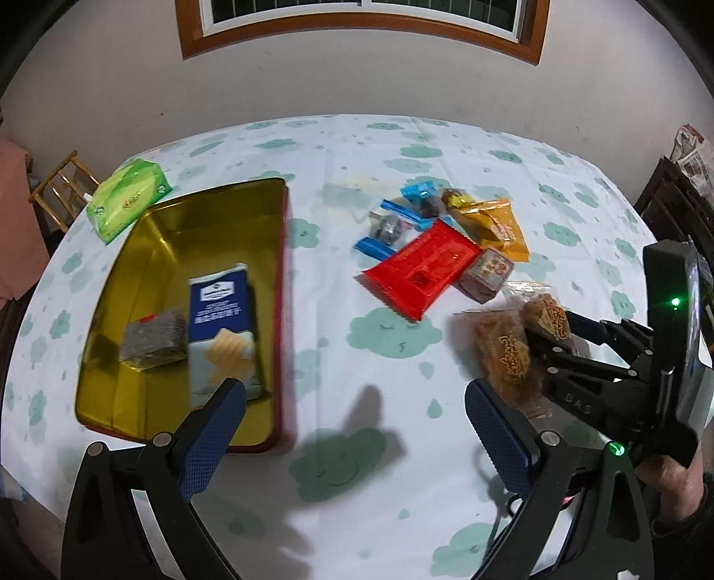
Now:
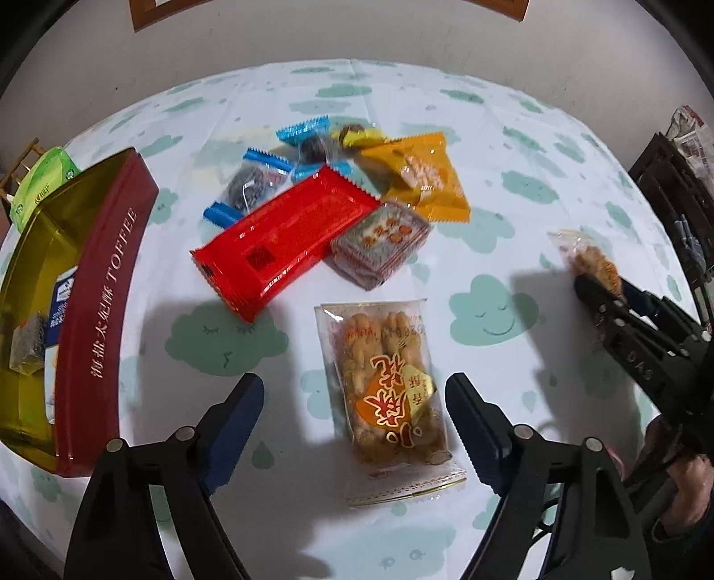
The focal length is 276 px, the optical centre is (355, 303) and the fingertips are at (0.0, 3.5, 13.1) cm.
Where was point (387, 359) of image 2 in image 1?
[507, 338]
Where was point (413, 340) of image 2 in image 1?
[517, 328]
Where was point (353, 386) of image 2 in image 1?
[492, 353]
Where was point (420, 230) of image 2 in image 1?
[510, 267]
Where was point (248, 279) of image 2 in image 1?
[416, 294]
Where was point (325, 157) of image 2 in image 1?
[438, 213]
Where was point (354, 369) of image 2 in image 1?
[491, 344]
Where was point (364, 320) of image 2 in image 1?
[492, 319]
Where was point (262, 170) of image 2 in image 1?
[400, 218]
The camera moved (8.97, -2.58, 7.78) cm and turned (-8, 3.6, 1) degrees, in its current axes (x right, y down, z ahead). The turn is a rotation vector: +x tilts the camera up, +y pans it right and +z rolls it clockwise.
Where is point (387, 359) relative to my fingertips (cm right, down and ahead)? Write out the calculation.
In image 1: (507, 338)
Lens distortion: too large to triangulate
Depth by eye ≈ 11.7 cm
Right of the camera = (x − centre x) × depth / focal length = (387 − 355) × 11.7 / 276 = 1.4 cm
Down from the camera = (y − centre y) × depth / focal length = (359 − 303) × 11.7 / 276 = 2.4 cm
From the fingertips = (right, down, depth) − fingertips = (1.4, 2.4, 11.7) − (0.0, 3.5, 13.1) = (1.4, -1.1, -1.4) cm
Between the fingers? maybe
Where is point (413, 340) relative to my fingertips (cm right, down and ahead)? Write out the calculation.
In image 1: (517, 328)
Lens distortion: too large to triangulate
Depth by eye ≈ 12.0 cm
Right of the camera = (x − centre x) × depth / focal length = (413 − 355) × 12.0 / 276 = 2.5 cm
Down from the camera = (y − centre y) × depth / focal length = (340 − 303) × 12.0 / 276 = 1.6 cm
From the fingertips = (right, down, depth) − fingertips = (2.5, 1.6, 12.0) − (0.0, 3.5, 13.1) = (2.5, -1.9, -1.1) cm
Between the fingers? no
